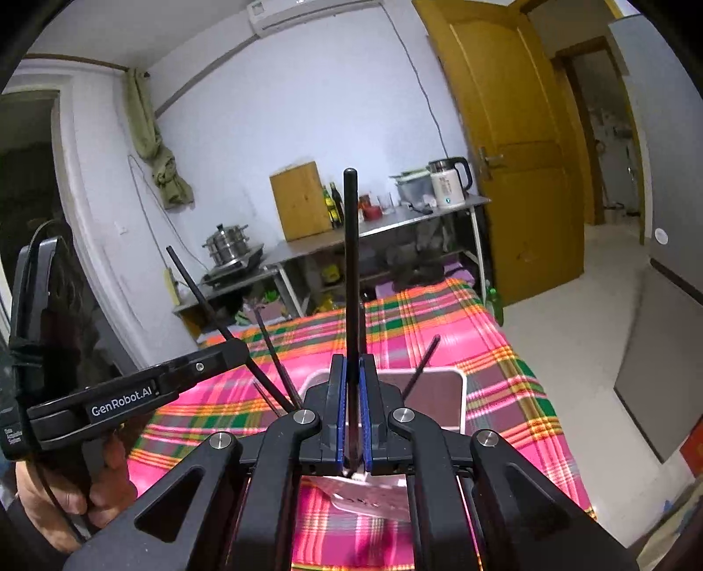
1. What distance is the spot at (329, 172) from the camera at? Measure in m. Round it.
About 1.5 meters.
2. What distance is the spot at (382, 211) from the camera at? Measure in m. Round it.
About 1.5 meters.
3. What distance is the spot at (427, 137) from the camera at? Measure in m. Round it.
About 1.4 meters.
